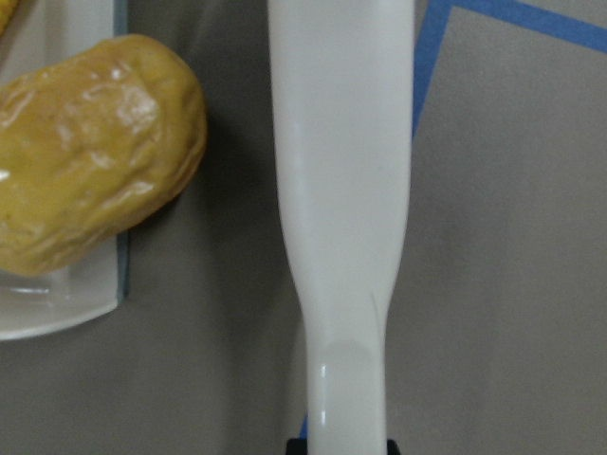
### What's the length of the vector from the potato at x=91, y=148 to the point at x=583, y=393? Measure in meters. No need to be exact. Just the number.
0.21

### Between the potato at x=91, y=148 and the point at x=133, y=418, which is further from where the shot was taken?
point at x=133, y=418

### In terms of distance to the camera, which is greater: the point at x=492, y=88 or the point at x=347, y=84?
point at x=492, y=88

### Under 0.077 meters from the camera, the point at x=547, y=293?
Nope.

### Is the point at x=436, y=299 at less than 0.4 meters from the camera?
Yep.

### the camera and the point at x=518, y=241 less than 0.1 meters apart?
Nope.

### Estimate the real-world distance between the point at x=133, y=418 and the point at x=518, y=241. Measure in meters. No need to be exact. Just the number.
0.18

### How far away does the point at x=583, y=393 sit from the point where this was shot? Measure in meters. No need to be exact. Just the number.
0.18

